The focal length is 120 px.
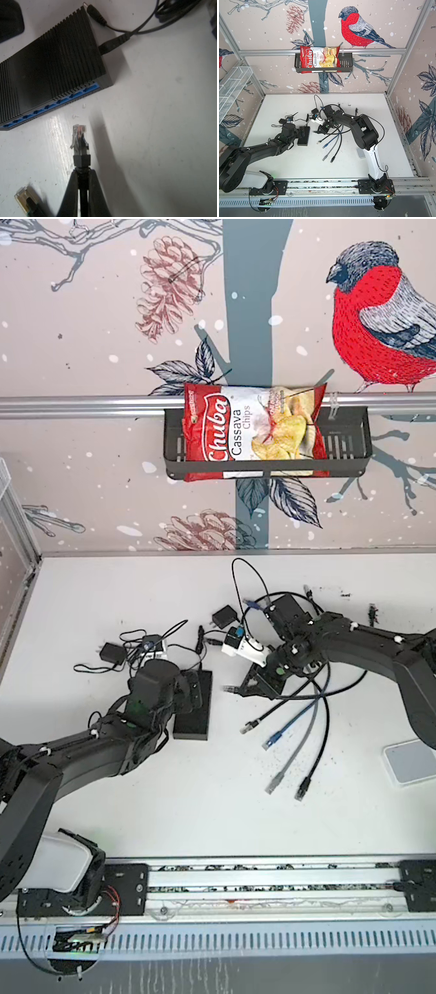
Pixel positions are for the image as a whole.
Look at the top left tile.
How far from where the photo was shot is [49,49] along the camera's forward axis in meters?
0.106

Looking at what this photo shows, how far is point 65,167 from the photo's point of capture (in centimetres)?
11.6

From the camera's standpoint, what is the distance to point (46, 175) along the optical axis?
0.386 feet

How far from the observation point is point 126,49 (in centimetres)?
12.1

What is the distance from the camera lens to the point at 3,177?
126mm

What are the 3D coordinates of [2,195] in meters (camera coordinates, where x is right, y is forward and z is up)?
(-0.126, 0.123, -0.098)

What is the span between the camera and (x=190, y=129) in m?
0.105

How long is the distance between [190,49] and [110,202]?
5.26 inches

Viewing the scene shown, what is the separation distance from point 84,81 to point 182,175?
0.318ft

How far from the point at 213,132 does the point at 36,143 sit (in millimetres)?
155

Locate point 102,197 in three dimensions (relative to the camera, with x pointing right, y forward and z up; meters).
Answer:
(-0.004, 0.069, -0.046)

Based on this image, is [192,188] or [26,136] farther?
[26,136]

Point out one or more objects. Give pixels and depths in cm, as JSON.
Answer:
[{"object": "Ethernet plug", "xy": [79, 136], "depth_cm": 9.5}, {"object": "white table", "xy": [154, 131], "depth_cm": 10.9}, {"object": "network switch", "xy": [42, 71], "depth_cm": 10.5}]

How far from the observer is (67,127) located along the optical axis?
12.1cm

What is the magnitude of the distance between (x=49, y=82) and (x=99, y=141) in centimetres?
6.8

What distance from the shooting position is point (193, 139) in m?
0.104
